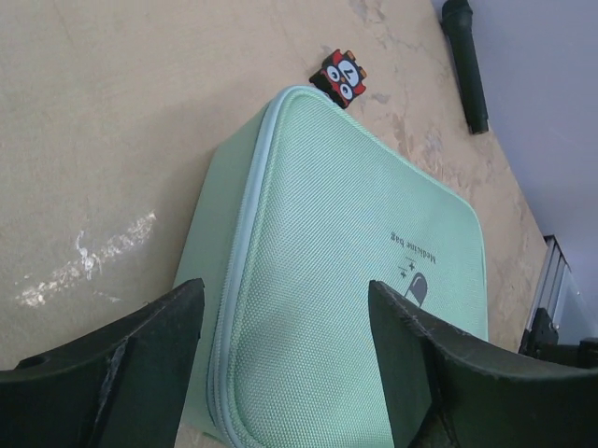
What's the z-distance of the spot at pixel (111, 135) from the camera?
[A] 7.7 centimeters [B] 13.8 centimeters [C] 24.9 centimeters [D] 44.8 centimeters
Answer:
C
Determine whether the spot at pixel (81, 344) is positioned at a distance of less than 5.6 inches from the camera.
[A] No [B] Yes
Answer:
B
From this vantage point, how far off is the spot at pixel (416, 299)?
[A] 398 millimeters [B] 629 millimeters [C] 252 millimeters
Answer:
C
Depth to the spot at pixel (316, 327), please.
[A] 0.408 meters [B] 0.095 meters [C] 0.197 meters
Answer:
C
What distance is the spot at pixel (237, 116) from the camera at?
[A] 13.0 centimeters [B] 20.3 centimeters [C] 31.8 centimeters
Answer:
C
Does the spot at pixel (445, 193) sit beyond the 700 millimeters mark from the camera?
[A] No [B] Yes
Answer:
A
